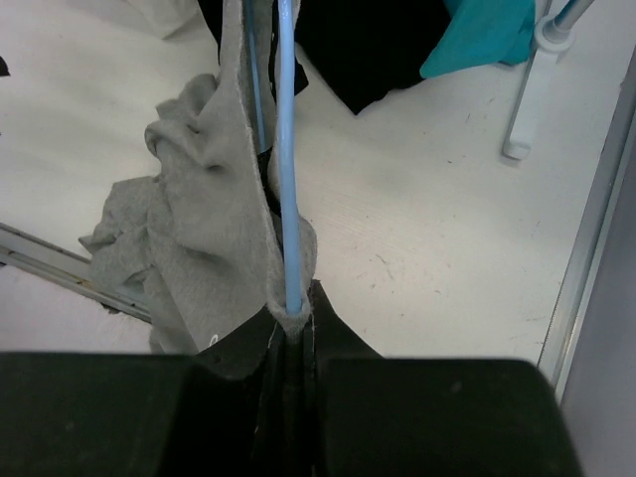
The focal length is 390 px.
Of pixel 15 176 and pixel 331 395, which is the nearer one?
pixel 331 395

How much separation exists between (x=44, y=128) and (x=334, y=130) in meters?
0.39

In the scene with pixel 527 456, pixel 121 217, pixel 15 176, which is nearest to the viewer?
pixel 527 456

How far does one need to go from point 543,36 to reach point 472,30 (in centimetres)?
33.2

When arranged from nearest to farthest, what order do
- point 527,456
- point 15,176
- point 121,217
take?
1. point 527,456
2. point 121,217
3. point 15,176

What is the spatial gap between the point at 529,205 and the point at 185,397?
1.875 feet

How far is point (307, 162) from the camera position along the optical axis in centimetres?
52.1

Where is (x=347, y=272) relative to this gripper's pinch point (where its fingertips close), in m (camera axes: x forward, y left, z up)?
(0.353, -0.044, -0.020)

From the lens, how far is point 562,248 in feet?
1.68

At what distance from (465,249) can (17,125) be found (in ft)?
2.04

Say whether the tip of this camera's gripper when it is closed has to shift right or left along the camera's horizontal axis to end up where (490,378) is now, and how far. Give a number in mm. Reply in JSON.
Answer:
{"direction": "right", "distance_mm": 21}

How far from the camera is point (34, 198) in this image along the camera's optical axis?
19.96 inches

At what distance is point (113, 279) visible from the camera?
1.504ft

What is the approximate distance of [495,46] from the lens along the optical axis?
31.6cm

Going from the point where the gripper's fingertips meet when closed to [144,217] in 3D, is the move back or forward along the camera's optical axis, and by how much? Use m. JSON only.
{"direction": "forward", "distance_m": 0.315}

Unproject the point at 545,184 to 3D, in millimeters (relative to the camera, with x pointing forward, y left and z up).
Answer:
(522, -307, 81)

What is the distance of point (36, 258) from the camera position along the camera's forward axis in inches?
19.64

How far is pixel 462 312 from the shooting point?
49.8cm

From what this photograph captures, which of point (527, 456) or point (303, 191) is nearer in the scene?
point (527, 456)

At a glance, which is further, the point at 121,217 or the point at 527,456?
the point at 121,217

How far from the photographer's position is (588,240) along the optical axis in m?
0.52

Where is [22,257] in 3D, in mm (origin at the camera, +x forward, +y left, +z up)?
(499, 384, -17)

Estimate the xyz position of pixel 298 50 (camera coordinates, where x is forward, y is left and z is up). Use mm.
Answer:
(538, 27, 270)

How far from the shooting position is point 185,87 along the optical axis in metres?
0.52

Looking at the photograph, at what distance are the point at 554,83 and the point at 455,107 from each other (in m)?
0.15

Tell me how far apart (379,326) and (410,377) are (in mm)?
477

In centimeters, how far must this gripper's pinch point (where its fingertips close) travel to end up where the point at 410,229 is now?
38.6
